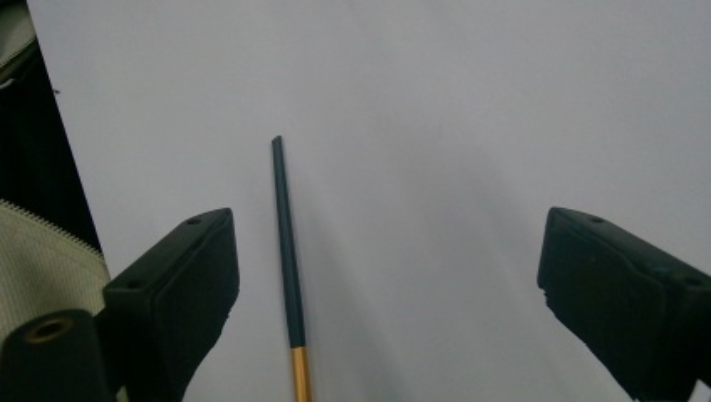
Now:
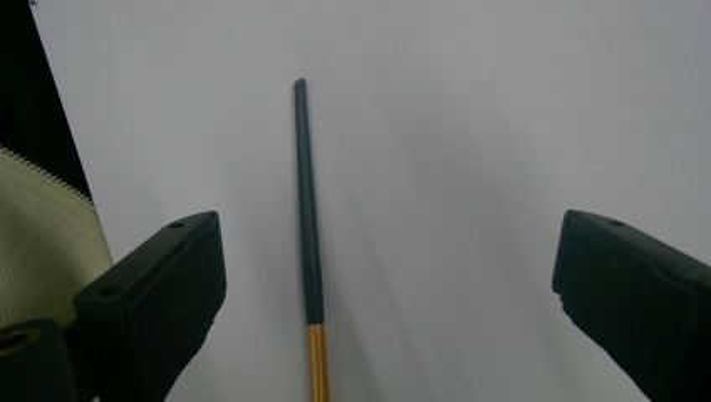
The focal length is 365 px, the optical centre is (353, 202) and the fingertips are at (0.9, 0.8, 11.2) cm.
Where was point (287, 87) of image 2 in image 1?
[266, 145]
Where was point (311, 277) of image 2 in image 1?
[292, 304]
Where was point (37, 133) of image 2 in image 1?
[55, 196]
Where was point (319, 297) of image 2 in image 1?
[300, 323]
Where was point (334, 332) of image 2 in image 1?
[315, 353]
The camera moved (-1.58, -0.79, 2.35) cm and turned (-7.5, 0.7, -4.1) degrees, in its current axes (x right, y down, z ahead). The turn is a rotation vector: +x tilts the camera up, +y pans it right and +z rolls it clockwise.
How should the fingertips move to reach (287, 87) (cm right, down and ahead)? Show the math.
Same point in image 1: (266, 145)
Lens distortion: small
Without the rotation = (266, 145) rotated by (7.5, -0.7, 4.1) degrees = (265, 88)
Shift in x = 265 - 287 = -22 px
Pixels from centre = 265 - 353 = -88 px
Depth = (focal length × move right - pixels from centre × move ahead) / shift = (365 × (-1.58) - (-88) × 2.35) / (-22) = (-576.7 - (-206.8)) / (-22) = -369.9 / (-22) = 16.8 cm
Right of the camera = (x - centre x) × depth / focal length = (287 - 353) × 16.8 / 365 = -3.0 cm
Down from the camera = (y - centre y) × depth / focal length = (87 - 202) × 16.8 / 365 = -5.3 cm
From the fingertips = (right, down, depth) - fingertips = (-3.0, -5.3, 16.8) - (0.9, 0.8, 11.2) = (-3.9, -6.1, 5.6) cm
Would closing now pinch that exact spot? no
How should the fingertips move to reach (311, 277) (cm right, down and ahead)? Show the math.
Same point in image 1: (292, 304)
Lens distortion: small
Without the rotation = (292, 304) rotated by (7.5, -0.7, 4.1) degrees = (284, 250)
Shift in x = 284 - 311 = -27 px
Pixels from centre = 284 - 353 = -69 px
Depth = (focal length × move right - pixels from centre × move ahead) / shift = (365 × (-1.58) - (-69) × 2.35) / (-27) = (-576.7 - (-162.15)) / (-27) = -414.55 / (-27) = 15.4 cm
Right of the camera = (x - centre x) × depth / focal length = (311 - 353) × 15.4 / 365 = -1.8 cm
Down from the camera = (y - centre y) × depth / focal length = (277 - 202) × 15.4 / 365 = 3.2 cm
From the fingertips = (right, down, depth) - fingertips = (-1.8, 3.2, 15.4) - (0.9, 0.8, 11.2) = (-2.7, 2.4, 4.2) cm
Would closing now pinch that exact spot? no
